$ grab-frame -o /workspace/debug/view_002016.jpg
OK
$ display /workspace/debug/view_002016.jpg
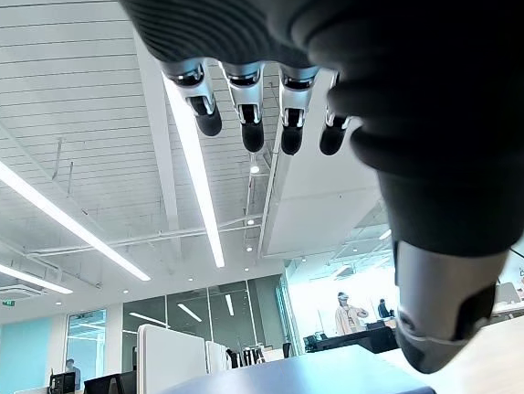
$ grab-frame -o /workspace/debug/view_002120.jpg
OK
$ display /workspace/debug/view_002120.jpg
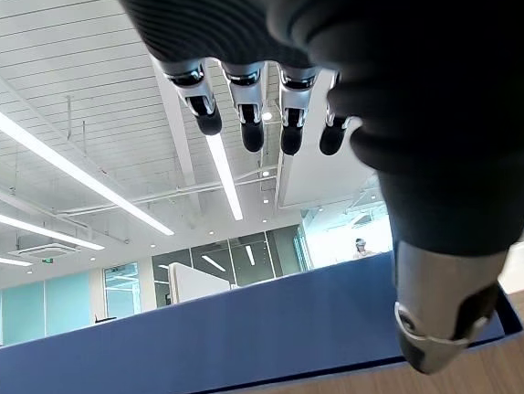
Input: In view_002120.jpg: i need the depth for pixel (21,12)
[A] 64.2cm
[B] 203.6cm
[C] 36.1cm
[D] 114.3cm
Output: B
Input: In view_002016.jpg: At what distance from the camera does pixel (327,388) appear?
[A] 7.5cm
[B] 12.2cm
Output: B
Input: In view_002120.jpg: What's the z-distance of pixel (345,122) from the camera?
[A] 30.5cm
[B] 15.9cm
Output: B
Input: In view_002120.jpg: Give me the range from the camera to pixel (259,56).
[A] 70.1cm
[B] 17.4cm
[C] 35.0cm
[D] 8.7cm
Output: D
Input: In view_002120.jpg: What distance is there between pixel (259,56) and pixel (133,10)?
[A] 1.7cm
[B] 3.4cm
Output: B
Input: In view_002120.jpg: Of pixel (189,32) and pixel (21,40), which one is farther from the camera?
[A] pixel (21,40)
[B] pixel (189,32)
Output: A
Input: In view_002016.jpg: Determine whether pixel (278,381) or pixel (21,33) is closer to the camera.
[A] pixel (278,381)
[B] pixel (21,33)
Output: A
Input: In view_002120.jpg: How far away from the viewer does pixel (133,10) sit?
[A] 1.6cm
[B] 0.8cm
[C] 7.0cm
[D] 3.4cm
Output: C
